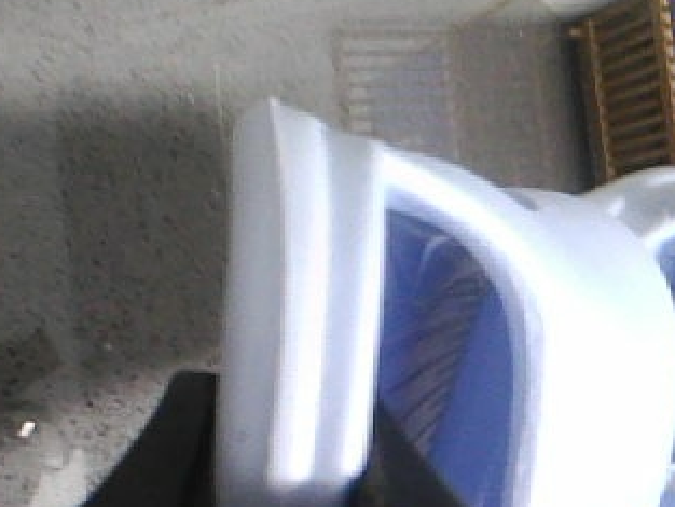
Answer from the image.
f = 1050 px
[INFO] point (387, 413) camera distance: 0.11 meters
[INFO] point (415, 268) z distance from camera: 0.17 meters
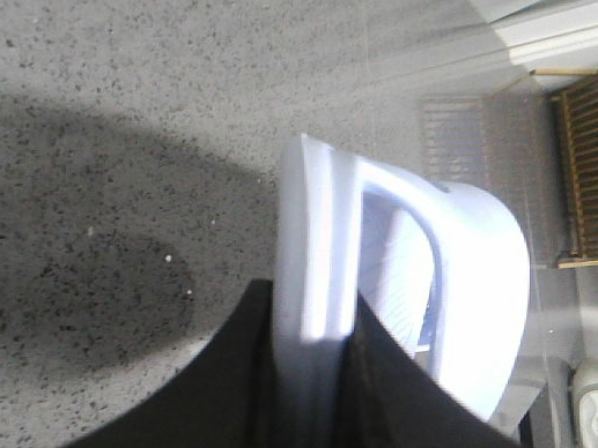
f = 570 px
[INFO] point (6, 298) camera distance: 0.21 meters
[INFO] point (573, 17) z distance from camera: 1.05 meters
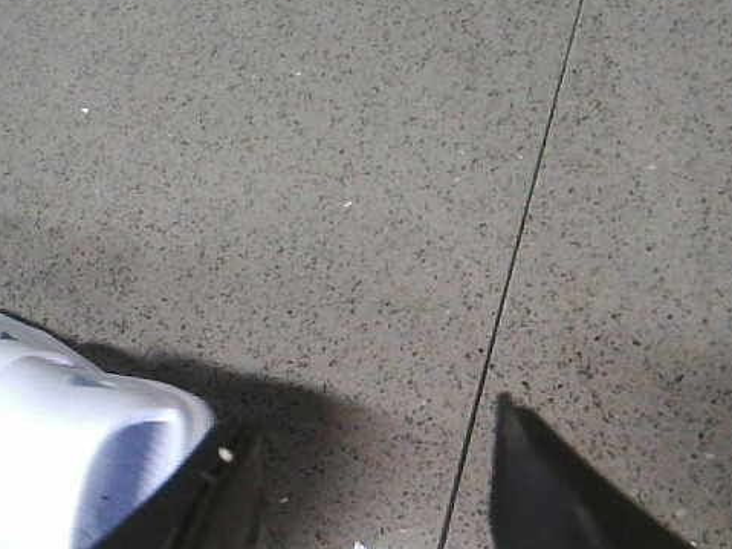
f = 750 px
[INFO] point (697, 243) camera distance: 0.33 meters
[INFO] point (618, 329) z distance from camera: 0.33 meters
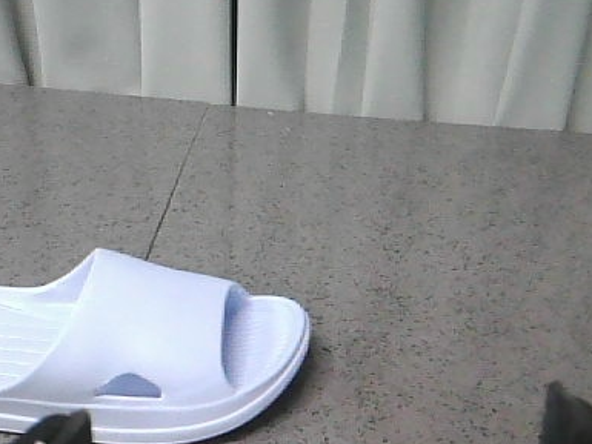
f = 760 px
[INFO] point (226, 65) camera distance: 0.73 meters
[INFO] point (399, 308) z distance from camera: 0.48 meters
